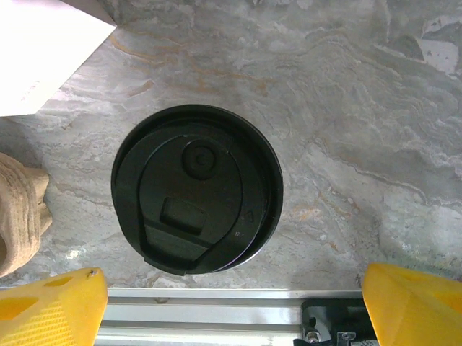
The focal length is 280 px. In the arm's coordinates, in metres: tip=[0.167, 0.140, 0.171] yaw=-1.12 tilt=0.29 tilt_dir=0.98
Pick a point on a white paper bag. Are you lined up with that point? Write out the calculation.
White paper bag: at (36, 50)
Going straight down, the gripper lands at: (246, 235)
Error right in the image ≈ -0.145 m
Error up in the image ≈ 0.101 m
Image right, in the arm's axes = (cos(yaw), sin(yaw)) = (cos(-1.12), sin(-1.12)) = (0.436, -0.900)
Image up, in the arm's axes = (-sin(yaw), cos(yaw)) = (0.900, 0.436)
Move = error right * image right + error up * image up = -0.145 * (0.436, -0.900) + 0.101 * (0.900, 0.436) = (0.028, 0.175) m
Target = tip + move = (0.167, 0.140) + (0.028, 0.175) = (0.195, 0.315) m
Length of the move = sqrt(0.028^2 + 0.175^2) = 0.177 m
Lined up (within 0.02 m)? 0.177 >= 0.02, so no
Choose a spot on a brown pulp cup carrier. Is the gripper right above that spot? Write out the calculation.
Brown pulp cup carrier: at (18, 216)
Going straight down, the gripper lands at: (246, 235)
Error right in the image ≈ -0.183 m
Error up in the image ≈ -0.018 m (measured parallel to the ground, though from here the point appears above the landing spot)
Image right, in the arm's axes = (cos(yaw), sin(yaw)) = (cos(-1.12), sin(-1.12)) = (0.436, -0.900)
Image up, in the arm's axes = (-sin(yaw), cos(yaw)) = (0.900, 0.436)
Move = error right * image right + error up * image up = -0.183 * (0.436, -0.900) + (-0.018) * (0.900, 0.436) = (-0.096, 0.157) m
Target = tip + move = (0.167, 0.140) + (-0.096, 0.157) = (0.071, 0.297) m
Length of the move = sqrt((-0.096)^2 + 0.157^2) = 0.184 m
Lined up (within 0.02 m)? 0.184 >= 0.02, so no
